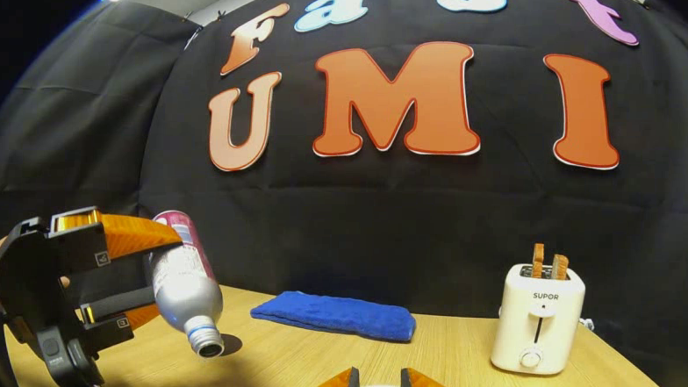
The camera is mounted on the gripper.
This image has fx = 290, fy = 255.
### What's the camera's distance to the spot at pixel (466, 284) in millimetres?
Its depth is about 502 mm.

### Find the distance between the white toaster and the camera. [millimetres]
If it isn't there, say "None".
It's roughly 247 mm from the lens.

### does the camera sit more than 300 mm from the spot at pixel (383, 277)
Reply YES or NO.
YES

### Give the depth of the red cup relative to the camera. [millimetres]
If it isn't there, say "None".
None

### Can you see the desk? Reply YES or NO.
YES

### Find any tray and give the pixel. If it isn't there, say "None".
None

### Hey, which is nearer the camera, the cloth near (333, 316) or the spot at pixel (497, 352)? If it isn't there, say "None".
The spot at pixel (497, 352), it seems.

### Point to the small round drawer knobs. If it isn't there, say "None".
None

